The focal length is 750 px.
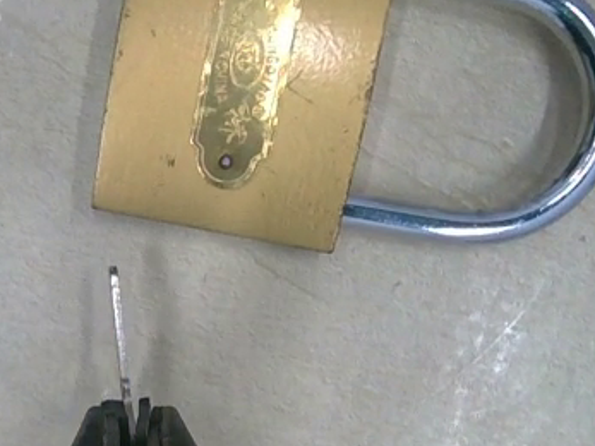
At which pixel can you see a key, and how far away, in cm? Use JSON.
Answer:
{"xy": [120, 331], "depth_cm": 16.1}

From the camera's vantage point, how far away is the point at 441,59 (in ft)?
0.54

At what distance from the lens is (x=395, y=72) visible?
164 millimetres

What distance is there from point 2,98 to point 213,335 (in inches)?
2.76

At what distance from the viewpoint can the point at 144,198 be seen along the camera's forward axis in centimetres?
14.6

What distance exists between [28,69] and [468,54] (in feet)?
0.30

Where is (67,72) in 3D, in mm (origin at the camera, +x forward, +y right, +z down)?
(157, -50, -33)

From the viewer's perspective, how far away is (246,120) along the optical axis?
145 millimetres

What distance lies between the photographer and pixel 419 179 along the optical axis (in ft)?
0.55

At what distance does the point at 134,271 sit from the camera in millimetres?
162

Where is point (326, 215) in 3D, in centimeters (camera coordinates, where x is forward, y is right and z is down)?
(15.0, 0.5, -0.1)

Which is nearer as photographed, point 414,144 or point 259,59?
point 259,59

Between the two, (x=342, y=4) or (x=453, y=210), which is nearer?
(x=342, y=4)

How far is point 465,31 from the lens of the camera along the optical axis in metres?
0.17

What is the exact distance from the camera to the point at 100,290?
161 millimetres
